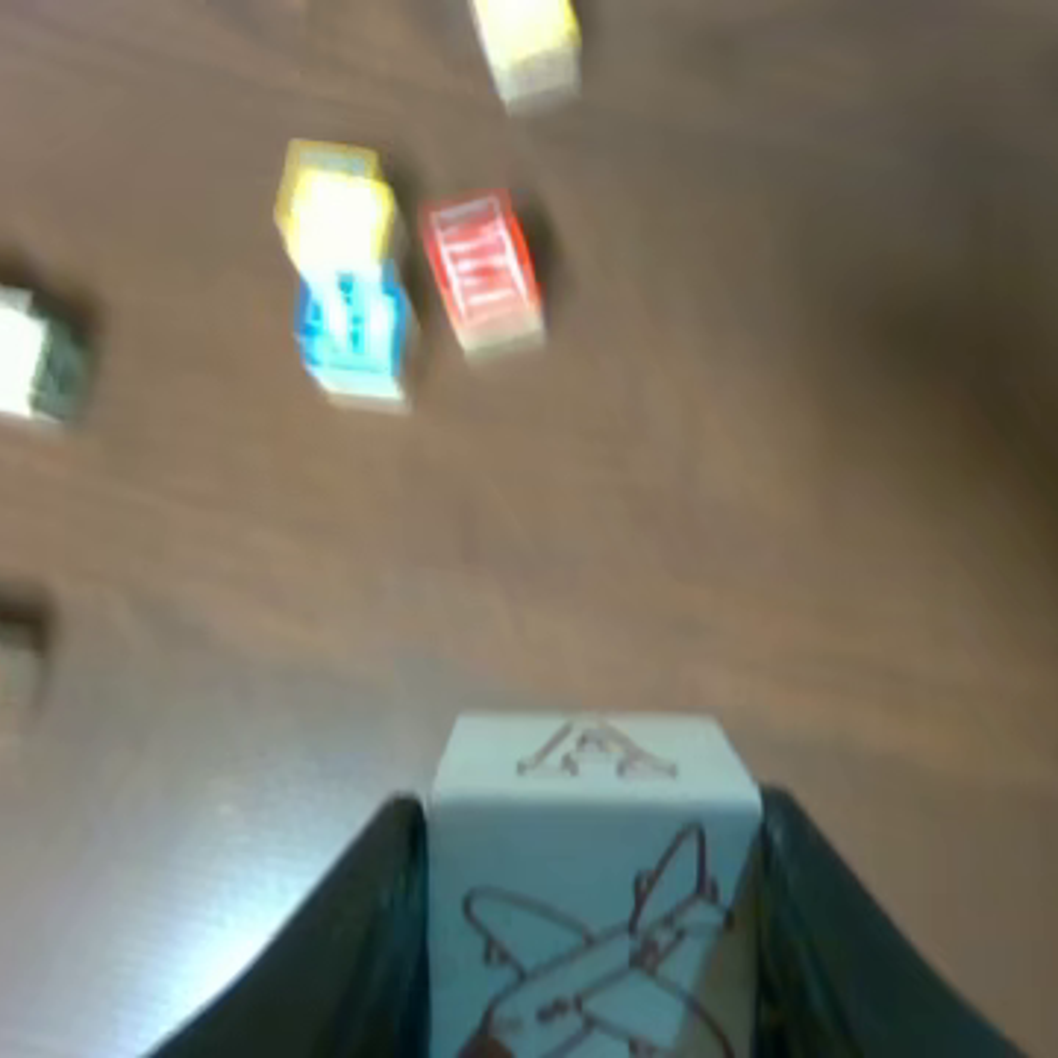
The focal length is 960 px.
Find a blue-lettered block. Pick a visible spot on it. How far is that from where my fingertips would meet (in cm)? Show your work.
Where the fingertips would meet: at (571, 875), depth ≈ 9.5 cm
Blue-lettered block: at (351, 310), depth ≈ 30.6 cm
Forward = object depth − fingertip depth = 30.6 − 9.5 = 21.1 cm
Right of the fingertips ≈ -7.1 cm
Down from the fingertips ≈ -10.4 cm
Total distance = √(forward² + right² + down²) = √(21.1² + (-7.1)² + (-10.4)²) = 24.6 cm
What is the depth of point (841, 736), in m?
0.317
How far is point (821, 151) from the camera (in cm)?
34.5
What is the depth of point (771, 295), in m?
0.338
